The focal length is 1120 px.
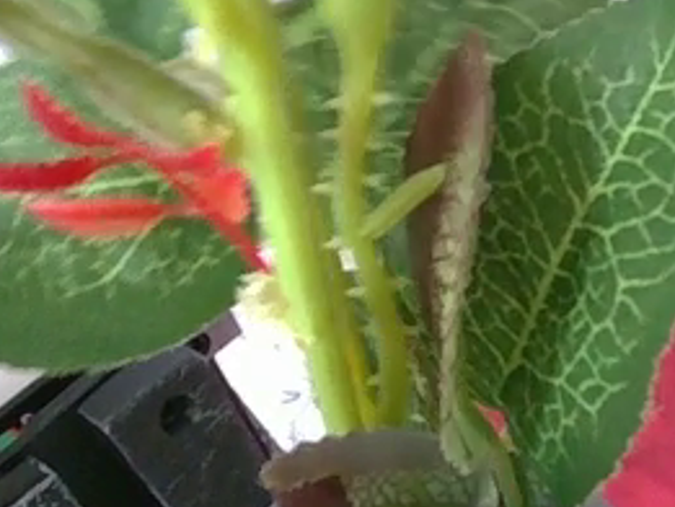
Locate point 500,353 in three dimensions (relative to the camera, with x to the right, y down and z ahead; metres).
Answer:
(0.017, 0.010, 0.115)

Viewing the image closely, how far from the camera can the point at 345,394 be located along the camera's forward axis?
0.364 ft

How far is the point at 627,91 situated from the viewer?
0.103m

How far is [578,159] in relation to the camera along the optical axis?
0.107 meters

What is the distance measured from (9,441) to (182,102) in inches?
4.52

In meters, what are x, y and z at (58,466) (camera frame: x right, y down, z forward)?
(-0.048, 0.037, 0.198)

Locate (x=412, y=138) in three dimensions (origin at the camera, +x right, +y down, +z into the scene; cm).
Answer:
(0.8, -1.1, 10.9)

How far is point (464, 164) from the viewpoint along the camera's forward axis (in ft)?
0.347

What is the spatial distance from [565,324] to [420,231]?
0.017 meters

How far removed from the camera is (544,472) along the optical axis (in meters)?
0.114

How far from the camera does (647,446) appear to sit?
46.9cm

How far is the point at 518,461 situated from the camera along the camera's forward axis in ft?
0.381

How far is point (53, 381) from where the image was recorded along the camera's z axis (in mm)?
208

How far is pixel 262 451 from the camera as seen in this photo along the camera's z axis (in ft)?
0.702
